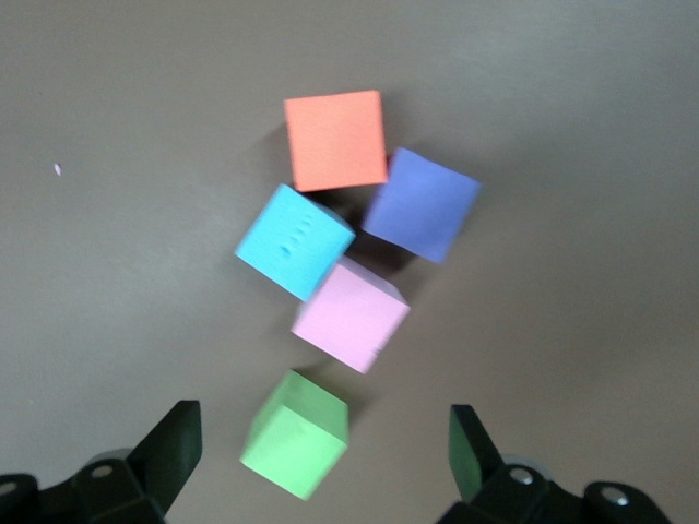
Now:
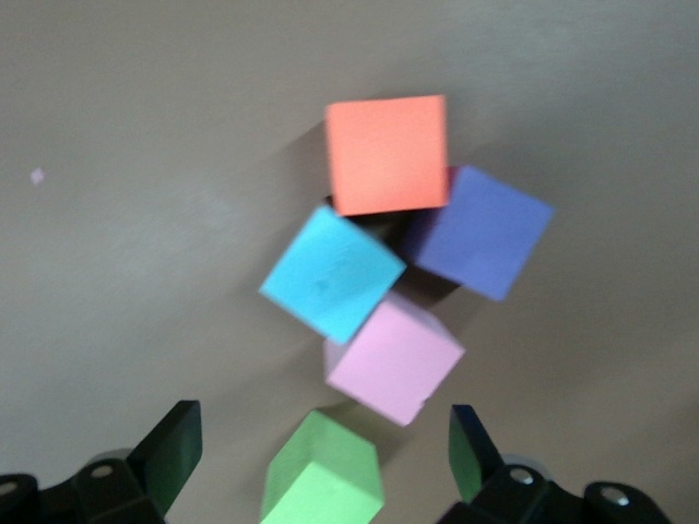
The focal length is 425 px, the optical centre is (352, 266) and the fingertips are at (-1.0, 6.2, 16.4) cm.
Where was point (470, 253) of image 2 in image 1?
[410, 221]
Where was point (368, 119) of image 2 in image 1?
[317, 111]
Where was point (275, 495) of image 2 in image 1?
[254, 435]
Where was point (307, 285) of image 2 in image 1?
[272, 250]
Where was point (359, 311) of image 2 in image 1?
[317, 272]
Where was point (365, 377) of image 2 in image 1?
[324, 330]
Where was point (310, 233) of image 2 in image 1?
[274, 205]
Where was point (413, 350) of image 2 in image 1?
[364, 306]
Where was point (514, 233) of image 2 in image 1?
[447, 204]
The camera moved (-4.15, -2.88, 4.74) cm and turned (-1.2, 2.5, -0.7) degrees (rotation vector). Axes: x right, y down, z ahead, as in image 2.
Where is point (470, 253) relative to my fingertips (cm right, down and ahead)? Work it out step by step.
In image 1: (410, 221)
Lens distortion: small
With the camera's turn undone = (410, 221) rotated by (1.2, -2.5, 0.7) degrees = (392, 213)
Shift in x = 392 - 470 = -78 px
Pixels from centre = 392 - 352 = 40 px
Depth = (focal length * move right - pixels from centre * move ahead) / shift = (425 * (-4.15) - 40 * 4.74) / (-78) = (-1763.75 - 189.6) / (-78) = -1953.35 / (-78) = 25.0 cm
Right of the camera = (x - centre x) * depth / focal length = (470 - 352) * 25.0 / 425 = 6.9 cm
Down from the camera = (y - centre y) * depth / focal length = (253 - 266) * 25.0 / 425 = -0.8 cm
From the fingertips = (right, down, depth) - fingertips = (6.9, -0.8, 25.0) - (-1.0, 6.2, 16.4) = (7.9, -7.0, 8.6) cm
If I closed now, would that point be between the fingertips? no
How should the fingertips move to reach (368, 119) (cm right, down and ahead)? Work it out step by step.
In image 1: (317, 111)
Lens distortion: small
With the camera's turn undone = (317, 111) rotated by (1.2, -2.5, 0.7) degrees = (300, 100)
Shift in x = 300 - 368 = -68 px
Pixels from centre = 300 - 352 = -52 px
Depth = (focal length * move right - pixels from centre * move ahead) / shift = (425 * (-4.15) - (-52) * 4.74) / (-68) = (-1763.75 - (-246.48)) / (-68) = -1517.27 / (-68) = 22.3 cm
Right of the camera = (x - centre x) * depth / focal length = (368 - 352) * 22.3 / 425 = 0.8 cm
Down from the camera = (y - centre y) * depth / focal length = (119 - 266) * 22.3 / 425 = -7.7 cm
From the fingertips = (right, down, depth) - fingertips = (0.8, -7.7, 22.3) - (-1.0, 6.2, 16.4) = (1.8, -13.9, 5.9) cm
If I closed now, would that point be between the fingertips? no
